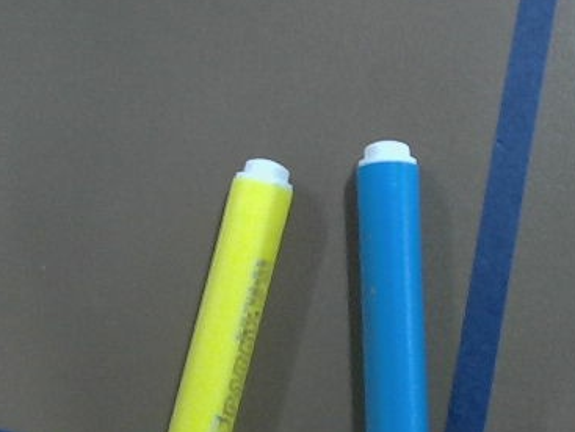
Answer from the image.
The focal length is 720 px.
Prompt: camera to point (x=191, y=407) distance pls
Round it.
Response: 18 centimetres

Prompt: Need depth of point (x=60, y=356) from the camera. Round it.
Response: 20 centimetres

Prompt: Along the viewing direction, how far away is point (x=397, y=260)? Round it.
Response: 18 centimetres

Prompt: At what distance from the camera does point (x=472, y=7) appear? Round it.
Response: 19 centimetres

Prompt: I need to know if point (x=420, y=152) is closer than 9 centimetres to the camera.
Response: Nope

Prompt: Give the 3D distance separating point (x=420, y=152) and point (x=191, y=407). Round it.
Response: 9 centimetres

